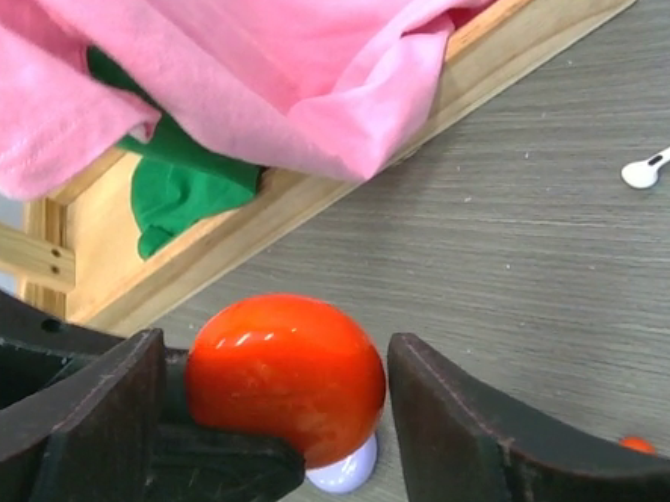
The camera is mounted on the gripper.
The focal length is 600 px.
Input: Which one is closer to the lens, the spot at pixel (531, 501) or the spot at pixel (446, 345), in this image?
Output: The spot at pixel (531, 501)
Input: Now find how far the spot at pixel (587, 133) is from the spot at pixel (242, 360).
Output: 28.8 cm
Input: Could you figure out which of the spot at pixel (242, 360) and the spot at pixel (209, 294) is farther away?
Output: The spot at pixel (209, 294)
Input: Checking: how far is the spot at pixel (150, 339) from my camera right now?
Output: 13.9 cm
